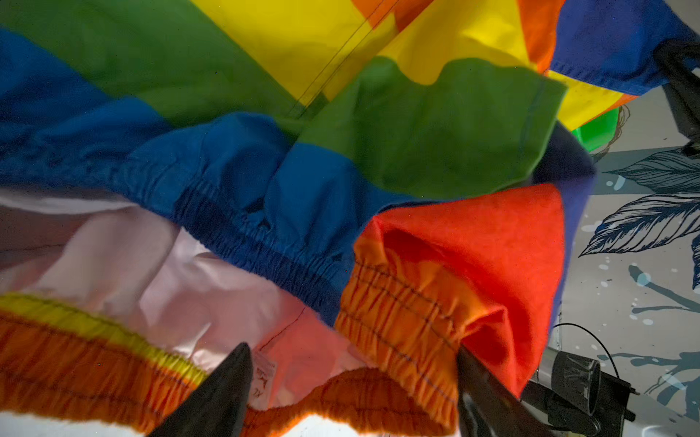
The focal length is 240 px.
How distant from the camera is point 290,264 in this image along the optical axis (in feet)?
0.430

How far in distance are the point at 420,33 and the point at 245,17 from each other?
0.102 metres

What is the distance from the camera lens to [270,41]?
5.95 inches

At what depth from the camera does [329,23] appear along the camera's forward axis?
0.514 feet

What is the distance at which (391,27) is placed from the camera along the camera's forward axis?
0.166 metres

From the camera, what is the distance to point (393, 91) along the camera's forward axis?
0.483 ft

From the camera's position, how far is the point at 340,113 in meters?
0.141

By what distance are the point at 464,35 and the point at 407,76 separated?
33mm

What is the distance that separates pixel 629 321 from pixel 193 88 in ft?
2.847

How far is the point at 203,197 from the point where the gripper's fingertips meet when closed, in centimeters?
9.6

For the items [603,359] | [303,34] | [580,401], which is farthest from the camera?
[603,359]

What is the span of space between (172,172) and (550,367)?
46.3 cm

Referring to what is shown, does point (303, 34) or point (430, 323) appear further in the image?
point (303, 34)

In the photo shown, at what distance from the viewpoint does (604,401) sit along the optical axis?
0.324 metres

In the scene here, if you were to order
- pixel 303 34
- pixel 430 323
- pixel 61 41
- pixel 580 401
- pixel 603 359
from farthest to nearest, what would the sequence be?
pixel 603 359
pixel 580 401
pixel 303 34
pixel 61 41
pixel 430 323

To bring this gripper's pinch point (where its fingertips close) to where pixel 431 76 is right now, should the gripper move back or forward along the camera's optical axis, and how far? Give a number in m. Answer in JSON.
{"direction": "forward", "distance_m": 0.043}

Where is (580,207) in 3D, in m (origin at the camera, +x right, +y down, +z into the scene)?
(0.089, -0.002, 0.095)

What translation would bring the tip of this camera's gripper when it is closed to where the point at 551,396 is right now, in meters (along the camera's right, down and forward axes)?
(0.293, 0.196, 0.260)

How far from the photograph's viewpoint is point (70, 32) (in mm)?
112

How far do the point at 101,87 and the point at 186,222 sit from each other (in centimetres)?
7.5

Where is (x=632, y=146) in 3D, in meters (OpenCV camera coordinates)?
(0.575, -0.126, 0.499)

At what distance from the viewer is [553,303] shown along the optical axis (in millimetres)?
98

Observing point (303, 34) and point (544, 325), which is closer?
point (544, 325)

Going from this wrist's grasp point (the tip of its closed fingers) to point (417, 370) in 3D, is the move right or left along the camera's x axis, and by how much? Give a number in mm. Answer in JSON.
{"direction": "right", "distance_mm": 25}

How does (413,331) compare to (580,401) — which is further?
(580,401)

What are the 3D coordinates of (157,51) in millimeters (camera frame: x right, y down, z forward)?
(-101, -80, 130)

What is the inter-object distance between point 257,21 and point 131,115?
84mm
